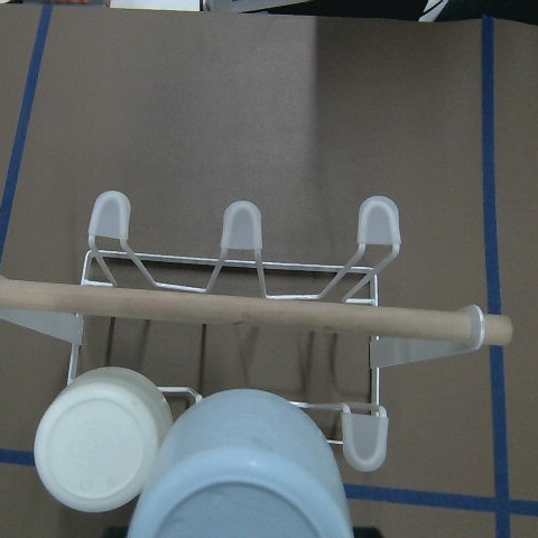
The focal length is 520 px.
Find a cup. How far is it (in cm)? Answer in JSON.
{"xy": [246, 467], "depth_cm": 14.0}
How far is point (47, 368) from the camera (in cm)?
40.3
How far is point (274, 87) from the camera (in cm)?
45.5
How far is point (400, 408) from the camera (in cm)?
38.4
